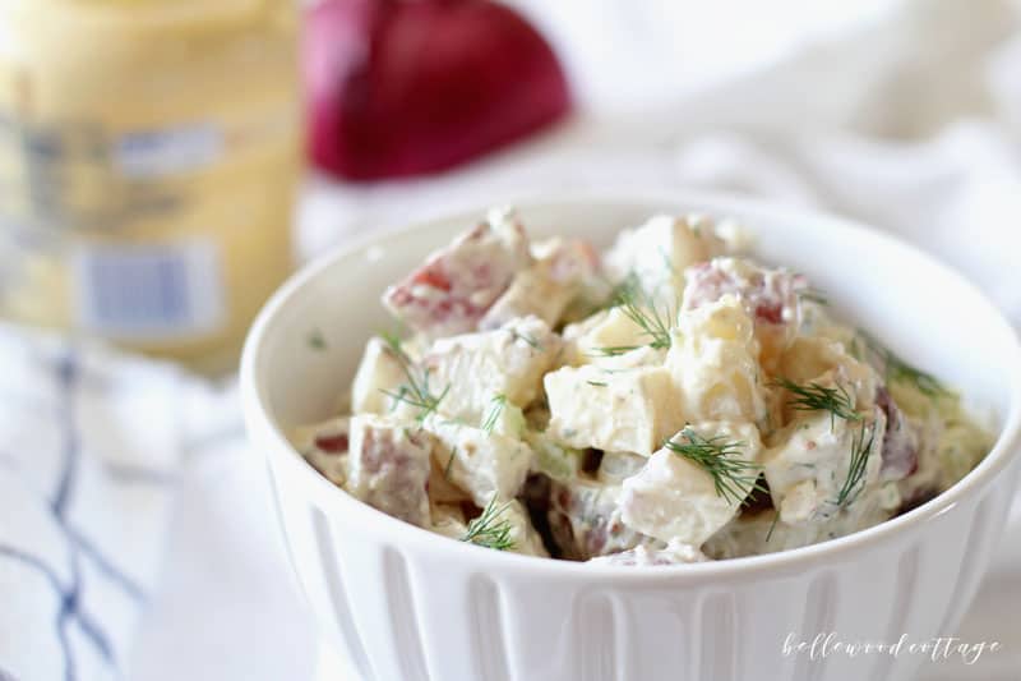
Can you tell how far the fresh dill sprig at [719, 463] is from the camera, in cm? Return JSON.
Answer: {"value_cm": 36.9}
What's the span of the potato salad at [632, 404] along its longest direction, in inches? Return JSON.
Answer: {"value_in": 5.0}
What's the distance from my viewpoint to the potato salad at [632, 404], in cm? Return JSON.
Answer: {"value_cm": 37.5}
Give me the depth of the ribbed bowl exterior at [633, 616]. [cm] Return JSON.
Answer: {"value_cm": 35.7}
